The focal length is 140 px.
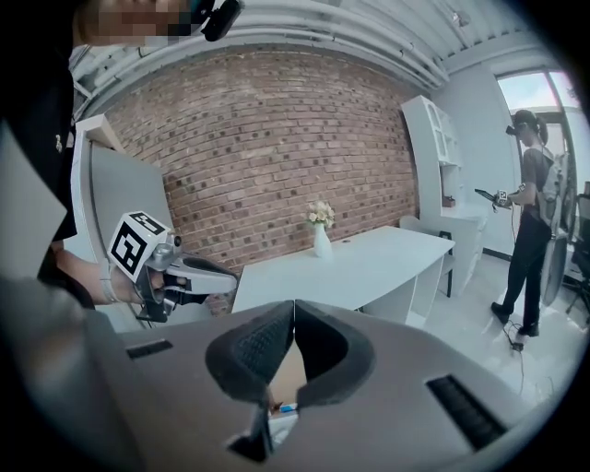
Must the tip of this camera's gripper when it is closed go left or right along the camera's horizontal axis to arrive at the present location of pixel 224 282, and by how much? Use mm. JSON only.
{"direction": "left", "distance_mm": 95}

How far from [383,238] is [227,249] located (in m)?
1.045

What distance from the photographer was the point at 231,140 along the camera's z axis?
714mm

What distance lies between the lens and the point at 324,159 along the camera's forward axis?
87.9cm

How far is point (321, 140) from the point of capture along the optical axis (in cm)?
84.3

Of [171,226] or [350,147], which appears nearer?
[171,226]

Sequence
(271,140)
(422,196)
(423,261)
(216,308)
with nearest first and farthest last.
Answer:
(423,261) → (271,140) → (216,308) → (422,196)

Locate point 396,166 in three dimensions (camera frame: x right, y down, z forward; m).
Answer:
(0.932, -0.624, 1.038)

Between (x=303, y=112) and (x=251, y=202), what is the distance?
0.720 m

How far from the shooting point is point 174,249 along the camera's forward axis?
0.180 metres

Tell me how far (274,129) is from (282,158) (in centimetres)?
20.0

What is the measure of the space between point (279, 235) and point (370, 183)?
817 mm

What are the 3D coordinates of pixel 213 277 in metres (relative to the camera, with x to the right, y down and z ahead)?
(-0.115, 0.061, 0.175)

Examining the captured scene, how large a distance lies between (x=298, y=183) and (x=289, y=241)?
38.2 centimetres

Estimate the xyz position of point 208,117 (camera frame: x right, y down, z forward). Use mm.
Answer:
(-542, -735, 638)

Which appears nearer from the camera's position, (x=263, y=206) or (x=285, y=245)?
(x=263, y=206)

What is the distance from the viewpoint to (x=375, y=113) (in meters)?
0.887

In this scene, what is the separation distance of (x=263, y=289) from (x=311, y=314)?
580 mm

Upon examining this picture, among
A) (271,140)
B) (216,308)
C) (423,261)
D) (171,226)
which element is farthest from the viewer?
(216,308)

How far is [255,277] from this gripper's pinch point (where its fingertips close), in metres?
0.675

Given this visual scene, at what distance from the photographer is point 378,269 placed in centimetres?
55.9

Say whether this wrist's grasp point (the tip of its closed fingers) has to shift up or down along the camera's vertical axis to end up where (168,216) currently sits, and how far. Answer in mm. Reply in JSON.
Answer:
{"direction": "up", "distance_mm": 157}

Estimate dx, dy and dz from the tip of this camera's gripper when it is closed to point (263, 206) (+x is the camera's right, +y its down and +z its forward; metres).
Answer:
(-0.192, -0.230, 0.742)

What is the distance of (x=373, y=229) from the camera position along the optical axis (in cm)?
109.0

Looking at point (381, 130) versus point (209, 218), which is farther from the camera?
point (381, 130)

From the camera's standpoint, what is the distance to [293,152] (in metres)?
0.821

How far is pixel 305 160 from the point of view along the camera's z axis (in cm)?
85.0
